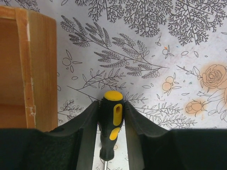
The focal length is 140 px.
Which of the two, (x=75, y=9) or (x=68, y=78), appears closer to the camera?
(x=75, y=9)

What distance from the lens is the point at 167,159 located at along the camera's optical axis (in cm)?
3.8

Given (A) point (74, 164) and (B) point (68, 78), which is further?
(B) point (68, 78)

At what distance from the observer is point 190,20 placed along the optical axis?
0.126m

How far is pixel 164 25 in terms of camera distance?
12.6 cm

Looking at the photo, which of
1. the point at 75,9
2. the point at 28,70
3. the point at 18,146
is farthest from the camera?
the point at 75,9

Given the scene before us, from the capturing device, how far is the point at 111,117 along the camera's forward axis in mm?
129

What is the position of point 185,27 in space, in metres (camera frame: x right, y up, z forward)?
(0.066, 0.056, 0.127)

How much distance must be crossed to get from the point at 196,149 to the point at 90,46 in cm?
11.8

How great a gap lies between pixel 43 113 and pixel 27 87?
0.102 feet

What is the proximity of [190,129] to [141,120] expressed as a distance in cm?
5.8

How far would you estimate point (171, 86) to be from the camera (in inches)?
5.78

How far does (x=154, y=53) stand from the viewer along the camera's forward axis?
0.134m

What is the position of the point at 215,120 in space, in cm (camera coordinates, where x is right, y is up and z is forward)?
(12.2, -4.1, 16.5)

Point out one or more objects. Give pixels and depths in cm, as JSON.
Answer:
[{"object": "black-and-yellow screwdriver", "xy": [111, 127], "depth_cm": 13.4}]

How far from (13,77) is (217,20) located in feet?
0.655

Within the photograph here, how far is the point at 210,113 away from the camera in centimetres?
16.1

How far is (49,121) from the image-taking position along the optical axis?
129 millimetres
